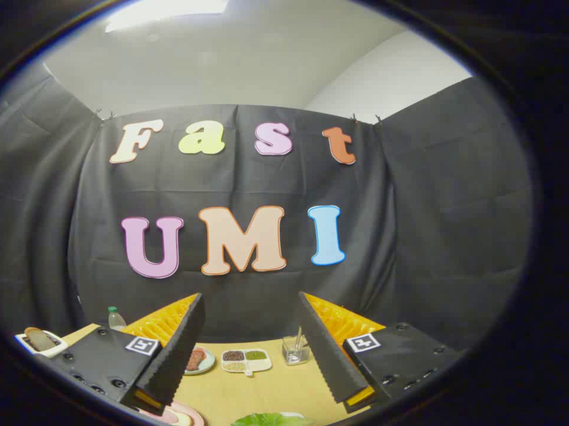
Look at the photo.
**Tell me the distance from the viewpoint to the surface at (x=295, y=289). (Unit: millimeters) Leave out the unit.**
791

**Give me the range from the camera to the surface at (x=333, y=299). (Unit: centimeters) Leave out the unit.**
81.2

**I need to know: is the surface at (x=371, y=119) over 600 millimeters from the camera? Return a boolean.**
true

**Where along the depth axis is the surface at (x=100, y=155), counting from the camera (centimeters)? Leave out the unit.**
66.6

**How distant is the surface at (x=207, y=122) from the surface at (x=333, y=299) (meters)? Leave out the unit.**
1.196

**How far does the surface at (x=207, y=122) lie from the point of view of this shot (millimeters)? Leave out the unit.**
859

